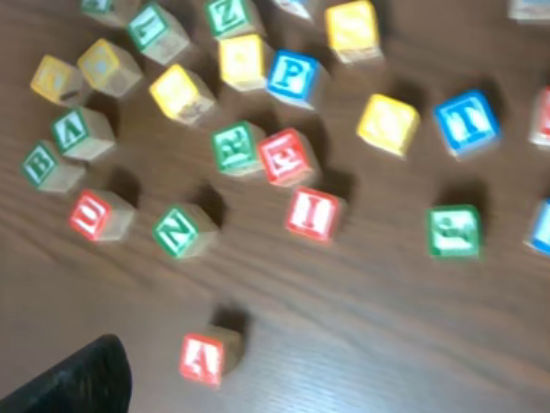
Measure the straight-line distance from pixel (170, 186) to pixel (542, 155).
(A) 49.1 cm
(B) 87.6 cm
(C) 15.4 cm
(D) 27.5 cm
(D) 27.5 cm
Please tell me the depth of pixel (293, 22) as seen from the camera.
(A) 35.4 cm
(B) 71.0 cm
(A) 35.4 cm
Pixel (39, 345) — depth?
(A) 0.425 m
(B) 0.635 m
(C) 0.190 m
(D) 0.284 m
(A) 0.425 m
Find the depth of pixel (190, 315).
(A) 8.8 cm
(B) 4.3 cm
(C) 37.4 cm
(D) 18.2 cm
(C) 37.4 cm
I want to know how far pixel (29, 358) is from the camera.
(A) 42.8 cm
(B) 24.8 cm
(A) 42.8 cm
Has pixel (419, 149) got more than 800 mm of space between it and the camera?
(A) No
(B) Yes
(A) No
